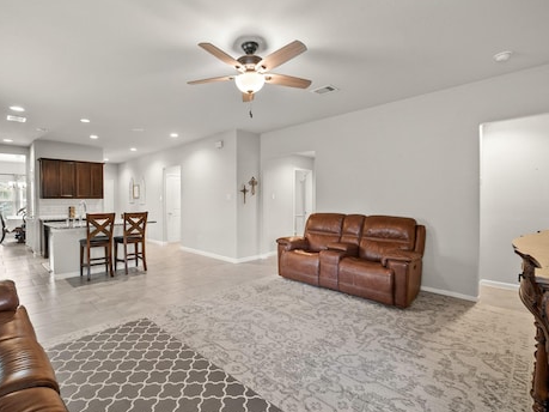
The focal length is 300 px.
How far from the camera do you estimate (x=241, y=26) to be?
2.32 meters

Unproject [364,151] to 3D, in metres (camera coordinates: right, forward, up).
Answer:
(1.37, 4.84, 0.86)

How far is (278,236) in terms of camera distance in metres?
6.90

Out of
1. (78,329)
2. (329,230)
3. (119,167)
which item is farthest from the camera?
(119,167)

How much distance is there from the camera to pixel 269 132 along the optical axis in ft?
20.2

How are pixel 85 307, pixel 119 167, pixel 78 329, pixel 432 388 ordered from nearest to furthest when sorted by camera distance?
pixel 432 388 < pixel 78 329 < pixel 85 307 < pixel 119 167

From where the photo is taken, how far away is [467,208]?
4.00 metres

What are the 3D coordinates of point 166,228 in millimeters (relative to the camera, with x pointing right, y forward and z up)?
(-3030, 7965, -612)

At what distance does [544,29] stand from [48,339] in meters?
5.03

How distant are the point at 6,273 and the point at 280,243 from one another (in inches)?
185

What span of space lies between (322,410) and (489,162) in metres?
4.50

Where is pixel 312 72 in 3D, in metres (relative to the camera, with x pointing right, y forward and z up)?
(0.40, 3.31, 1.47)

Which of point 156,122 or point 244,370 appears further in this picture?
point 156,122

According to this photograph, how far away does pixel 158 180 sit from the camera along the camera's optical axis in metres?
8.13

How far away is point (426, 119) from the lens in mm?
4248

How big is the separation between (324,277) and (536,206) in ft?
9.81

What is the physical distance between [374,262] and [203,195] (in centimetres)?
394

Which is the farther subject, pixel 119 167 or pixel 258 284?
pixel 119 167

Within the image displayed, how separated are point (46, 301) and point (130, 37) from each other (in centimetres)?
326

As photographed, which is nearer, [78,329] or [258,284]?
[78,329]

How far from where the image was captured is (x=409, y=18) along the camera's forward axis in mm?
2381

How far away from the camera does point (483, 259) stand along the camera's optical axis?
478 centimetres

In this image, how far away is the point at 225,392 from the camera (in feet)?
6.45
